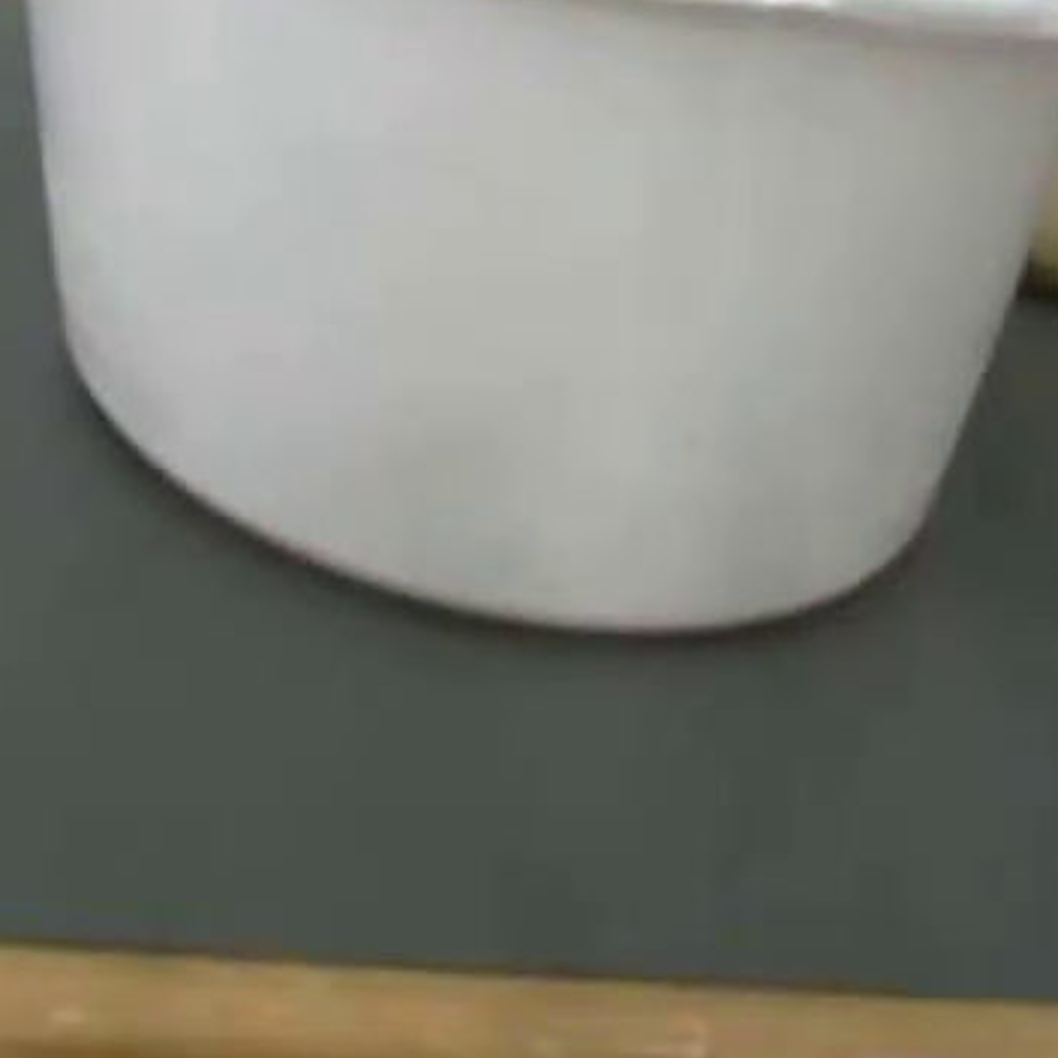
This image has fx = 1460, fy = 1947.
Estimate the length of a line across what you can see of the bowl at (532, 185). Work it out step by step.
Actual size ~ 16.9 cm
Edge pixels: (34, 78), (1012, 289)
Size in pixels = sqrt((1012 - 34)**2 + (289 - 78)**2) = 1001 px
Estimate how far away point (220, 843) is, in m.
0.20
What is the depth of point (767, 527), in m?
0.24
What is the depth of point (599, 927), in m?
0.20
